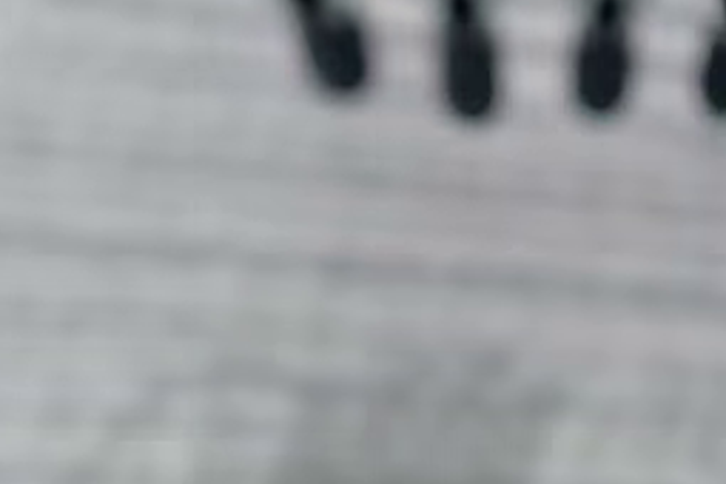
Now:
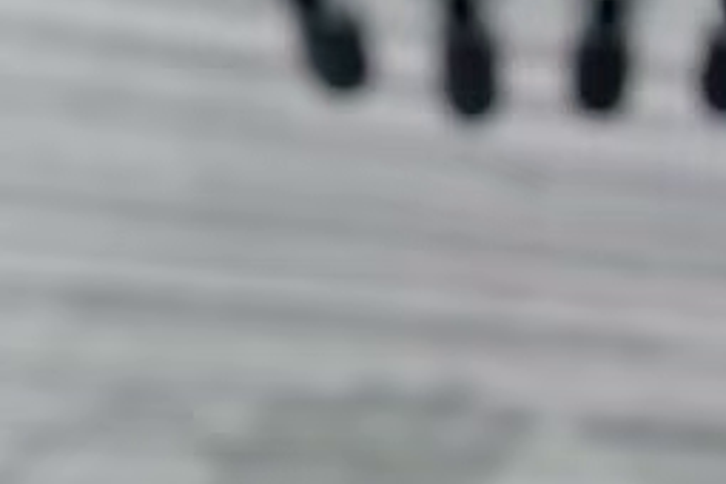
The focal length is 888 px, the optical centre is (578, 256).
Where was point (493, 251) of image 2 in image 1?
[696, 219]
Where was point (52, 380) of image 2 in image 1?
[321, 339]
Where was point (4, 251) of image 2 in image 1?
[267, 224]
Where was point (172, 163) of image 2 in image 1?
[399, 140]
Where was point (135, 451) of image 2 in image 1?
[397, 404]
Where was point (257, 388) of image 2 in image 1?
[495, 348]
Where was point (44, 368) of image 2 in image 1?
[312, 329]
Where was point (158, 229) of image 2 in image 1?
[394, 201]
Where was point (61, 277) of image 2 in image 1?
[317, 247]
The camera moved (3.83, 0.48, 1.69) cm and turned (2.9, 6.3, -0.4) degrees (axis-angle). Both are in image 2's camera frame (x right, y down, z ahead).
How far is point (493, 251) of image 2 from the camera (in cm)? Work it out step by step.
Same point in image 1: (696, 219)
Lens distortion: small
Without the rotation = (696, 219) rotated by (-2.9, -6.3, 0.4) degrees = (598, 265)
Parallax in x = 598 - 493 = 105 px
Pixels from centre = 598 - 578 = 20 px
Depth = (focal length * move right - pixels from centre * move ahead) / parallax = (888 * 3.83 - 20 * 1.69) / 105 = (3401.04 - 33.8) / 105 = 3367.24 / 105 = 32.1 cm
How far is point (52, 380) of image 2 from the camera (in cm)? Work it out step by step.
Same point in image 1: (321, 339)
Lens distortion: small
Without the rotation = (321, 339) rotated by (-2.9, -6.3, 0.4) degrees = (208, 387)
Parallax in x = 208 - 52 = 156 px
Pixels from centre = 208 - 578 = -370 px
Depth = (focal length * move right - pixels from centre * move ahead) / parallax = (888 * 3.83 - (-370) * 1.69) / 156 = (3401.04 - (-625.3)) / 156 = 4026.34 / 156 = 25.8 cm
